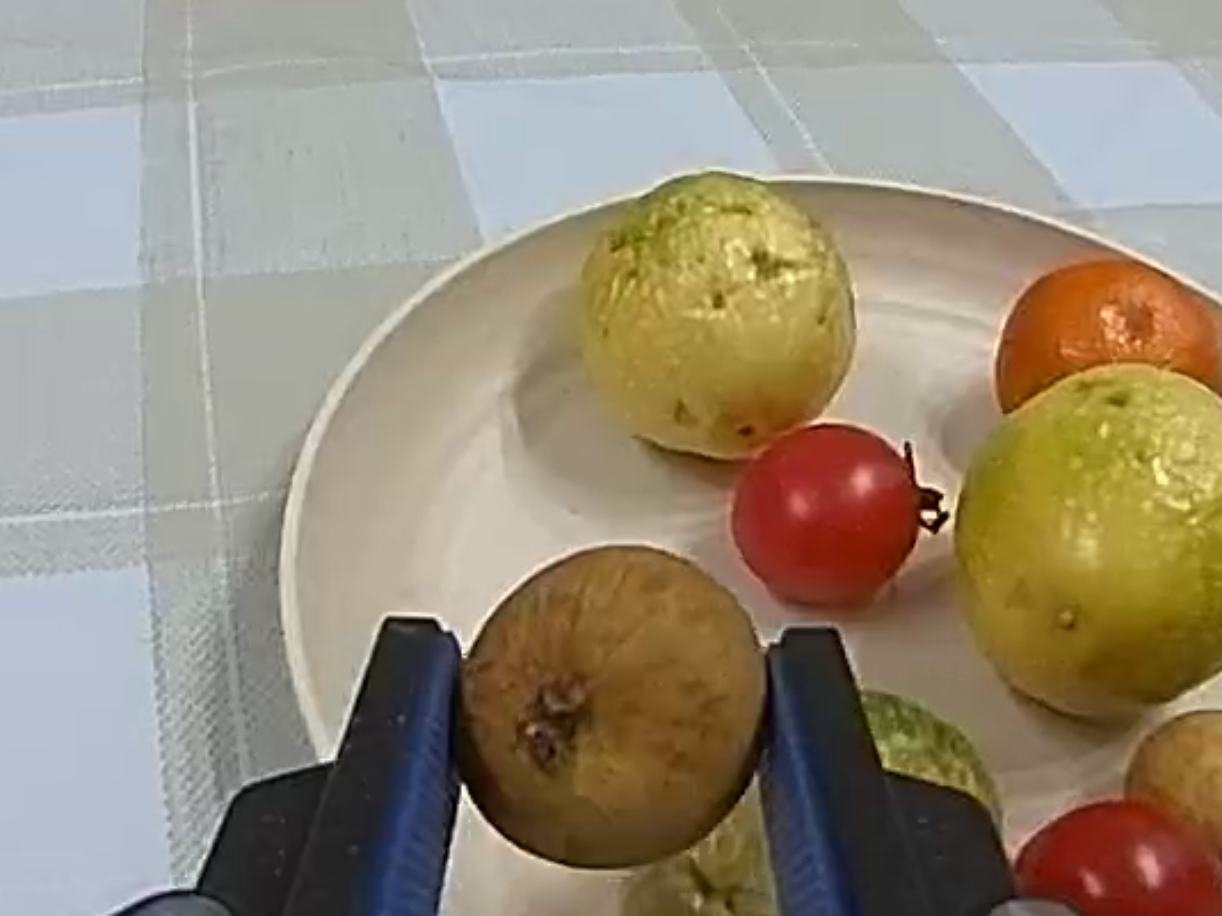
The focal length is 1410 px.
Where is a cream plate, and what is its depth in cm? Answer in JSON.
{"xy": [460, 460], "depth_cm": 26.3}
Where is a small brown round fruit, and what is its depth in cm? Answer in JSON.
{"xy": [613, 697], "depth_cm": 11.6}
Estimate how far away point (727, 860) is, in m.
0.159
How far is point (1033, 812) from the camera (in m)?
0.216
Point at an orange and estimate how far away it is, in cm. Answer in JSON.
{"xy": [1095, 316], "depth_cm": 26.4}
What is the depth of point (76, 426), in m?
0.269
